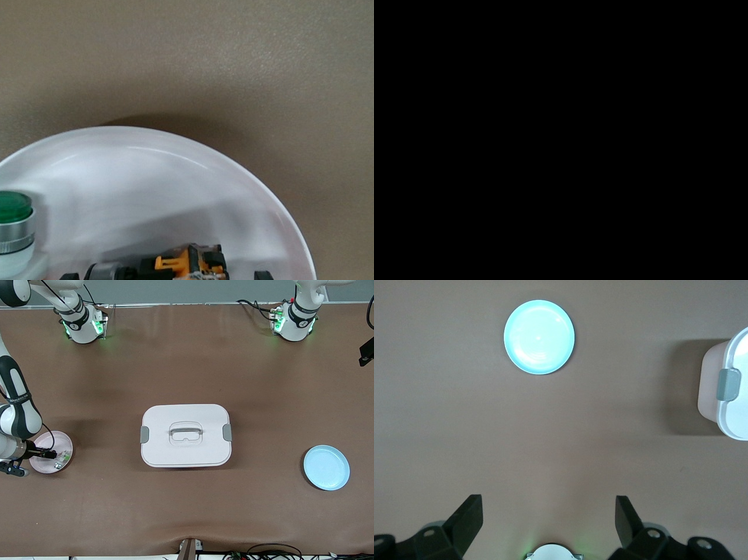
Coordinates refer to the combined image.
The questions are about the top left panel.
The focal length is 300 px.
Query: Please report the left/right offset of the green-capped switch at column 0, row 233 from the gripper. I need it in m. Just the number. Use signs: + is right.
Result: -0.069
